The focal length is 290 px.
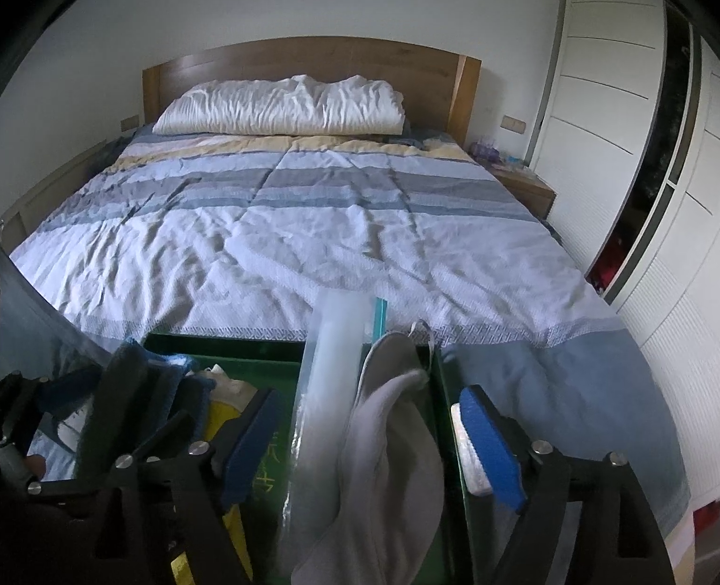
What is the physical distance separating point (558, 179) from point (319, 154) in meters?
1.250

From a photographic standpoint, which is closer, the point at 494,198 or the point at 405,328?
the point at 405,328

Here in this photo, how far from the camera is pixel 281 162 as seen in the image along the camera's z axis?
2.525ft

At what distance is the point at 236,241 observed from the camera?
42.6cm

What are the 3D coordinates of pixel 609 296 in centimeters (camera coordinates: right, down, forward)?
(113.4, -0.6, 97.5)

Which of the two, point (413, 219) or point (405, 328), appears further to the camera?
point (413, 219)

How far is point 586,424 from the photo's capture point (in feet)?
0.715

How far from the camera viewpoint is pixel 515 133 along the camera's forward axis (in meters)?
1.368

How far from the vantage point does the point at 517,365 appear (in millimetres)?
276

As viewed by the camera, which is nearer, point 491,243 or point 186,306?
point 186,306

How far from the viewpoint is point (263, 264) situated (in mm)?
378

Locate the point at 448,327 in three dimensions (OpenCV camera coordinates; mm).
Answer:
(95, 37, 305)

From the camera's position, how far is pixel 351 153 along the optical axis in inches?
33.72

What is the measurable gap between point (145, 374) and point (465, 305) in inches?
13.16

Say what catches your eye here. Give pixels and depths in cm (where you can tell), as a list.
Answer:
- clear plastic bag [328, 395]
- bed [318, 236]: 43.9 cm
- pale grey cloth [393, 461]: 16.0 cm
- green bin [290, 351]: 25.8 cm
- white pillow [286, 109]: 89.2 cm

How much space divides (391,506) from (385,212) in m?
0.472

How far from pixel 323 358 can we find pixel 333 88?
1.107 m

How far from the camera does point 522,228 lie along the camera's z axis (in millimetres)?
528
